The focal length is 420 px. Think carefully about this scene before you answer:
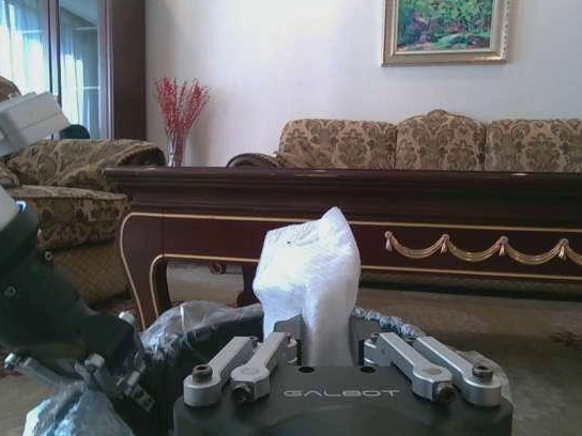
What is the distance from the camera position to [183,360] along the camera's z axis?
12.21 inches

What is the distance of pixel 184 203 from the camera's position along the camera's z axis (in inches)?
36.37

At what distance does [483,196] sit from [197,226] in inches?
23.18

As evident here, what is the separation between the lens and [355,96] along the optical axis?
2890 millimetres

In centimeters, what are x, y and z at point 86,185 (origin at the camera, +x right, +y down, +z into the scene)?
(-77.6, -12.3, 161.4)

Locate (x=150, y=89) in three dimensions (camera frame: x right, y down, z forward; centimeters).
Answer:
(-106.5, -97.8, 324.1)

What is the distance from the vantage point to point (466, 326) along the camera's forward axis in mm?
1448

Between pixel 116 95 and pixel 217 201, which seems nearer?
pixel 217 201

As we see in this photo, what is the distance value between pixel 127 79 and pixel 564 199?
2957 mm

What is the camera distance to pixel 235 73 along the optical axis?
3.08 m

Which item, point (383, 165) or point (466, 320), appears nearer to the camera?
point (466, 320)

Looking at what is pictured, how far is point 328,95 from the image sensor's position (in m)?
2.93

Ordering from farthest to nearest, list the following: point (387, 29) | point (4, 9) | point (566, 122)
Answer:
point (4, 9) → point (387, 29) → point (566, 122)

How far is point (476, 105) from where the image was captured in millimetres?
2710

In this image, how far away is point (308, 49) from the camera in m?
2.95

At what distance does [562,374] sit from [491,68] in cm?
221.2

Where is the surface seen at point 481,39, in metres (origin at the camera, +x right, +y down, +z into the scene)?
(1.232, -1.157, 2.678)

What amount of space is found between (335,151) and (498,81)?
1.16 m

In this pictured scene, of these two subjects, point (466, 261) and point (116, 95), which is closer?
point (466, 261)

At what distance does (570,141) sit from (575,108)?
16.93 inches

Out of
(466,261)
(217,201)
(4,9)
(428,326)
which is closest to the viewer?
(466,261)

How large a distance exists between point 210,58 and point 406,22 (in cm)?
139.8

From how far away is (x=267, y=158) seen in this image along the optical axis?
2.15 meters
